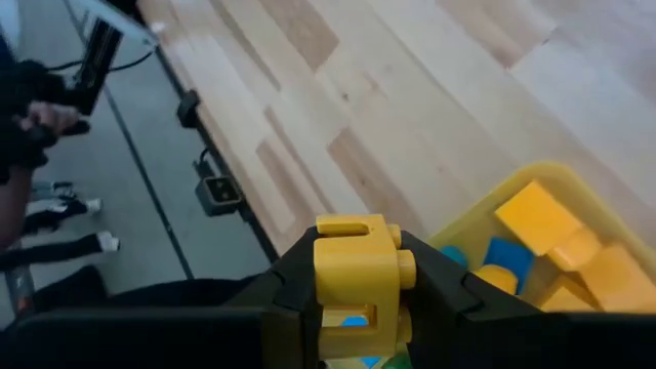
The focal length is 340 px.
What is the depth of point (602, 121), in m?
0.239
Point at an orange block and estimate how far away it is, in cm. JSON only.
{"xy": [568, 297], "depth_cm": 23.4}
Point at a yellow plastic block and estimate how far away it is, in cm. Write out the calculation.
Pixel: (538, 219)
Endpoints: (519, 238), (557, 201)
Size in the image = sqrt((557 - 519)**2 + (238 - 201)**2) = 53 px
Physical size ~ 3.2 cm
Depth = focal length * physical size / size in the image = 340 * 3.2 / 53 = 20.5 cm
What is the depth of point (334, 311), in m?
0.084
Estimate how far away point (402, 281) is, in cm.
8.1
